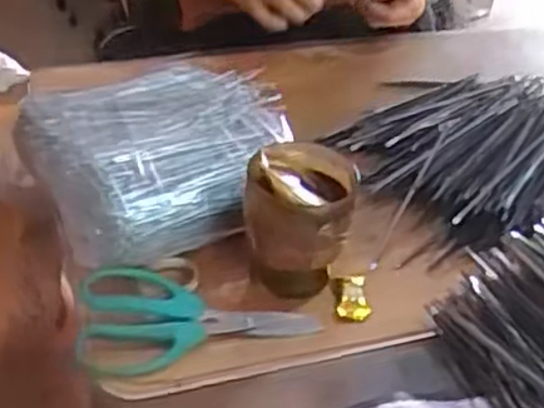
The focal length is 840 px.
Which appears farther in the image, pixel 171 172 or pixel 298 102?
pixel 298 102

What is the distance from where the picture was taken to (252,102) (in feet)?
2.650

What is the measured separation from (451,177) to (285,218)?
0.236 metres

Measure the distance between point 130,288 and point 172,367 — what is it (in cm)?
8.0

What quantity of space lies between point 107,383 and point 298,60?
1.805ft

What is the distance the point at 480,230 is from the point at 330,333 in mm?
185

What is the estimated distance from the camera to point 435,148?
832 mm

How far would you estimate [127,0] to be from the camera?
206.9 centimetres

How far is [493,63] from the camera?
109.9 centimetres

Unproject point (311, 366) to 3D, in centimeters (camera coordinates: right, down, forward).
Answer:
(3.1, 12.6, 64.5)

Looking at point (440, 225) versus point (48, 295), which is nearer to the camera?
point (440, 225)

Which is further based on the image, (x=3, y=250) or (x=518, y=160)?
(x=3, y=250)

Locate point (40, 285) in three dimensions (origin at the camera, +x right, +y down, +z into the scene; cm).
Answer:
(-29.9, 10.7, 109.2)

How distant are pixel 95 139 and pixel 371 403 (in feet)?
1.108

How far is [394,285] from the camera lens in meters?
0.734

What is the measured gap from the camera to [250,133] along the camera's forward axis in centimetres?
76.7

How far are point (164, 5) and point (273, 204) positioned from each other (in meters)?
1.369

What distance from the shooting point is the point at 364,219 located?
0.795m

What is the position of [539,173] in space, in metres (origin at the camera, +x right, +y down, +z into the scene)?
(0.257, -0.029, 0.796)

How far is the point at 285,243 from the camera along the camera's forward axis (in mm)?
648

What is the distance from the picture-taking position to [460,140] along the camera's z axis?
0.840m

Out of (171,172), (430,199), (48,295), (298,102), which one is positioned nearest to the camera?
(171,172)

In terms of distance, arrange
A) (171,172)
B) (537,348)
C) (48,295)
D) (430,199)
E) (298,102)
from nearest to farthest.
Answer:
(537,348)
(171,172)
(430,199)
(298,102)
(48,295)
